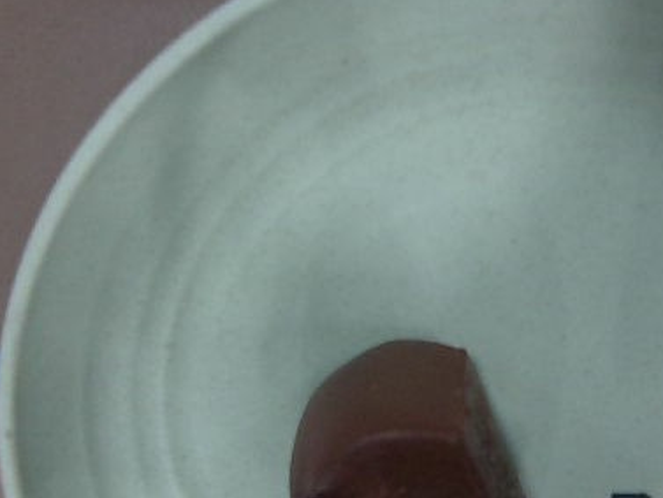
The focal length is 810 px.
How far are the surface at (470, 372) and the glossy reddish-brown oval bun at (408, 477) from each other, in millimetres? 29
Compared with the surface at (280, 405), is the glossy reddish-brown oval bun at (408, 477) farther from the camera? No.
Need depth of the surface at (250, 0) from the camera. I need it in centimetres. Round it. 12
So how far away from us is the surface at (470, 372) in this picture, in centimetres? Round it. 15
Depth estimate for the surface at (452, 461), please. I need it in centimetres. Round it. 13
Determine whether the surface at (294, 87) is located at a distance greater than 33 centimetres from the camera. No.
